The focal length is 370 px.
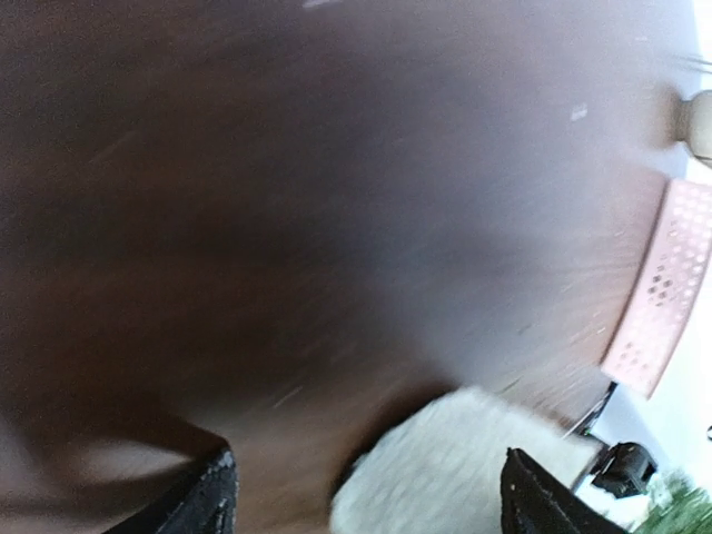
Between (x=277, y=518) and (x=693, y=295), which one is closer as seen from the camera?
(x=277, y=518)

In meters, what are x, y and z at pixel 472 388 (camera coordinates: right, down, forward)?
(0.051, 0.053, 0.171)

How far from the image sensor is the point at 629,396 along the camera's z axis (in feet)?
2.05

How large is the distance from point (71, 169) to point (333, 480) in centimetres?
13.1

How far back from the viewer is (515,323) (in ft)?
0.57

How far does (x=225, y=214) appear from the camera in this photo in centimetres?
7.0

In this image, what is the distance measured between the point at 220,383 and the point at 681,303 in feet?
1.56

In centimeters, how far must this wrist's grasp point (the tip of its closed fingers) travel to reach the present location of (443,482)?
3.7

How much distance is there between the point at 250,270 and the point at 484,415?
0.11 m

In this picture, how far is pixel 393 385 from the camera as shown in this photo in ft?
0.42

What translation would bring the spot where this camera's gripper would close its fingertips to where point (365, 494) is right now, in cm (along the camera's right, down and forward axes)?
(-0.1, 2.8, 3.1)

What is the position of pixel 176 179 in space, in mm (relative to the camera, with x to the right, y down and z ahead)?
(-35, -18, 61)

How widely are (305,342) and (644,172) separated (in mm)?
326

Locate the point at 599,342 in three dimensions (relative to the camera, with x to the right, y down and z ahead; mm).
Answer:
(249, 68, 343)

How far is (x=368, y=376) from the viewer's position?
117 millimetres

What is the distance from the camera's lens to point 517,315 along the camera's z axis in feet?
0.56

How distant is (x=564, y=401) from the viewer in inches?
13.35

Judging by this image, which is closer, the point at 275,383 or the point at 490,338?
the point at 275,383

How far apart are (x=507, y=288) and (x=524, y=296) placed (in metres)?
0.02

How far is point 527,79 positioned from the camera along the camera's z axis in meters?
0.11

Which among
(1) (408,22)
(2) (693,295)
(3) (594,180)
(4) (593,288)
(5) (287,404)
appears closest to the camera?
(1) (408,22)

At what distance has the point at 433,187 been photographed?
103 mm

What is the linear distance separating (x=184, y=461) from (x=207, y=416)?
0.02m

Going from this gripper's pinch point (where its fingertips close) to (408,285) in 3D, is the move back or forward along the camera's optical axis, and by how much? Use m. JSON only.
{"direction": "forward", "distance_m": 0.019}

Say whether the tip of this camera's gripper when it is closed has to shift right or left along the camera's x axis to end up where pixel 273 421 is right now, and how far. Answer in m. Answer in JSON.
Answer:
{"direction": "left", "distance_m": 0.027}

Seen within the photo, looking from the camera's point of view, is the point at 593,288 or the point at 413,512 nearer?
the point at 413,512

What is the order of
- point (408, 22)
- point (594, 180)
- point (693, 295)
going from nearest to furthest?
point (408, 22) < point (594, 180) < point (693, 295)
